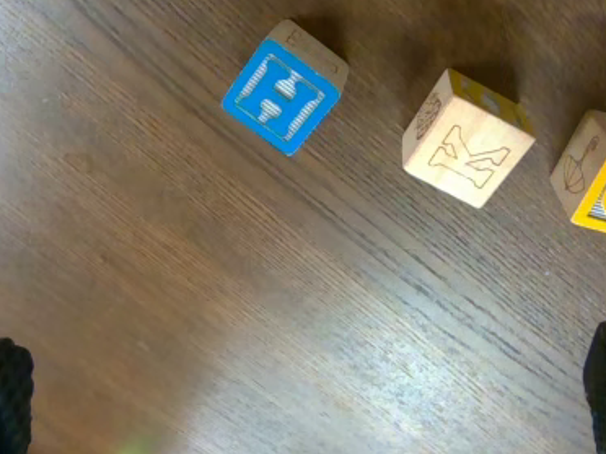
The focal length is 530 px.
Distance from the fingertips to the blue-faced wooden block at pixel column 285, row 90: 10 cm.
